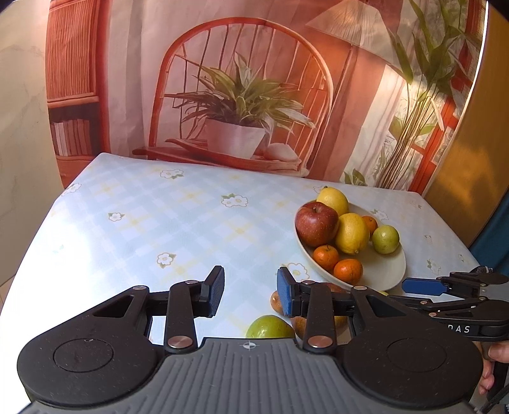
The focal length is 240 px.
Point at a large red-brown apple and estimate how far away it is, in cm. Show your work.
Position in the image: (315, 219)
Endpoints: (295, 214), (334, 234)
Apparent size = √((334 − 295)² + (234 − 214)²) = 44 px
True size ≈ 6.0 cm
Depth = focal length × true size / apparent size = 240 × 6.0 / 44 = 32.7 cm
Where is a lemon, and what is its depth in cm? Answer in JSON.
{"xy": [352, 238], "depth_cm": 30.5}
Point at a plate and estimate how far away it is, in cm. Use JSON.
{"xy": [384, 270], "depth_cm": 32.2}
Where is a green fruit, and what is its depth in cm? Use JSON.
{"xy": [267, 325], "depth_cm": 19.5}
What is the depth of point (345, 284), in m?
0.263
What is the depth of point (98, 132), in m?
0.482
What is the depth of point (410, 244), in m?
0.397
